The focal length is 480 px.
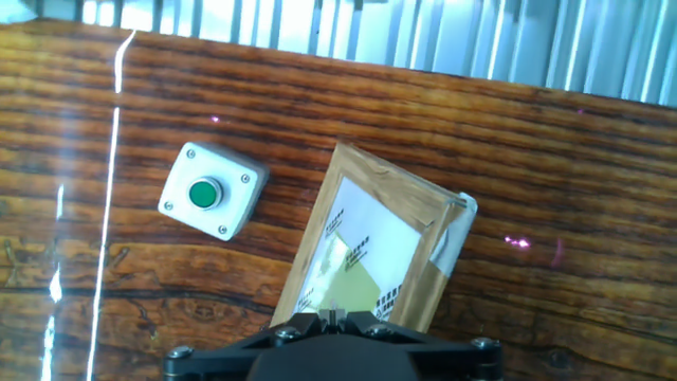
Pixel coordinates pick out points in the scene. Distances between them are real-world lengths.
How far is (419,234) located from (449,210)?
0.031m

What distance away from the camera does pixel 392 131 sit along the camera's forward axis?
491 millimetres

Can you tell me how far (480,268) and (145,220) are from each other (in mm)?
357

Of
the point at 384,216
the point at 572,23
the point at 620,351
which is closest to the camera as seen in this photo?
the point at 384,216

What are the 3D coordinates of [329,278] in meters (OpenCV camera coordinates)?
(-0.011, 0.080, 0.414)

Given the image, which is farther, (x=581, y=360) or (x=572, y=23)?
(x=581, y=360)

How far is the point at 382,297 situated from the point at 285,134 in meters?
0.242

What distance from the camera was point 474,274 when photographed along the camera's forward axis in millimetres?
508

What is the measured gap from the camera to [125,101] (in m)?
0.487

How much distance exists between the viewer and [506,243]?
50.4 centimetres

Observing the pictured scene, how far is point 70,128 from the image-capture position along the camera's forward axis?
490 millimetres

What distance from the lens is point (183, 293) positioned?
513mm

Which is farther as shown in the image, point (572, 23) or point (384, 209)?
point (572, 23)

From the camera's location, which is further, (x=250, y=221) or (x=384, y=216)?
(x=250, y=221)

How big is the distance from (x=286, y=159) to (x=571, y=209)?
301 millimetres

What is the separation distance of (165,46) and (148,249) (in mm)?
210

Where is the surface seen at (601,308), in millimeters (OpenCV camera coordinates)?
(276, 130, 510)

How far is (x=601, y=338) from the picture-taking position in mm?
514

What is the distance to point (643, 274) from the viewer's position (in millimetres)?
506

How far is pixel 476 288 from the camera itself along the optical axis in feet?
1.671

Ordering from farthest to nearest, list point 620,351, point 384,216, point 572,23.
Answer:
point 620,351
point 572,23
point 384,216

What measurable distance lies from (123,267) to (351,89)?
1.001 ft

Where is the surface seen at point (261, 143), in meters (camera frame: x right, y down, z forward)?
(-0.083, -0.044, 0.493)
